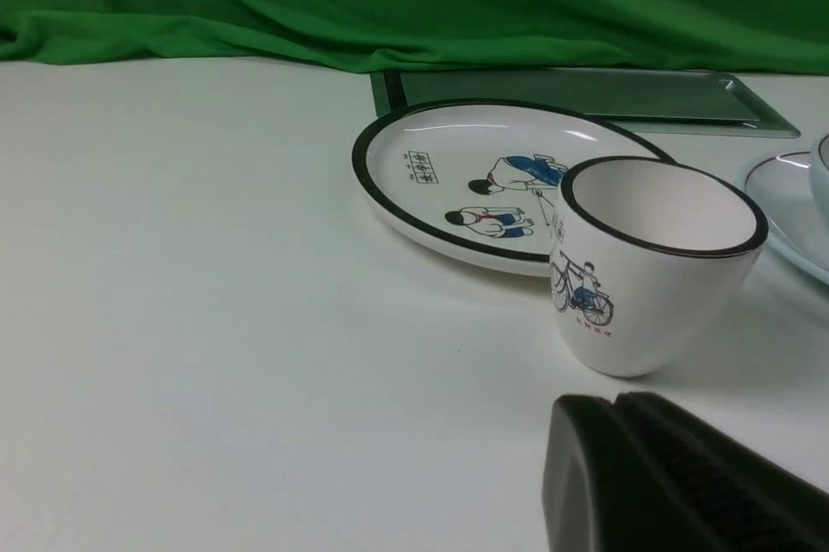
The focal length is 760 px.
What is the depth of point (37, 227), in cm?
40.5
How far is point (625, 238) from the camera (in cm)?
27.3
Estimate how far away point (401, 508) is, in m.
0.267
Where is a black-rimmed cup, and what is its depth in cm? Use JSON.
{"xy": [683, 254], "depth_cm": 26.7}
